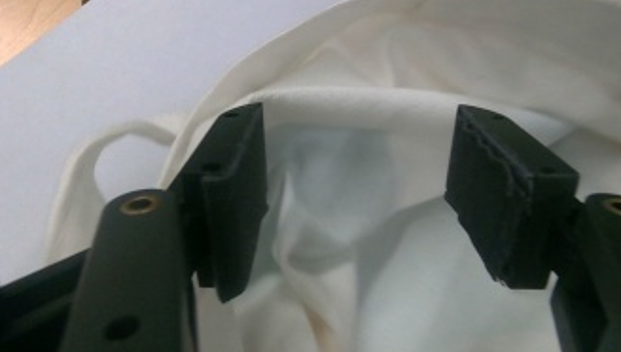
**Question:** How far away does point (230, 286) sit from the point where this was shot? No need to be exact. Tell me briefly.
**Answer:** The camera is 9 cm from point (230, 286).

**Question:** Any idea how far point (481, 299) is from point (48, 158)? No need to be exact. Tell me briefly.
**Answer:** About 24 cm, straight-line.

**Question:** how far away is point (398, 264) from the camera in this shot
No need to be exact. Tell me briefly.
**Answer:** Depth: 19 cm.

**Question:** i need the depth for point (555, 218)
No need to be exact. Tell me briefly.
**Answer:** I'd say 8 cm.

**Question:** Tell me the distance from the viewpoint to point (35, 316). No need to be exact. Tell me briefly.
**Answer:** That's 7 cm.

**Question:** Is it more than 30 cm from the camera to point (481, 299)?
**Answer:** no

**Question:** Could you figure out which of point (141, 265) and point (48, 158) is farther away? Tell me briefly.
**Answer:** Point (48, 158) is further.

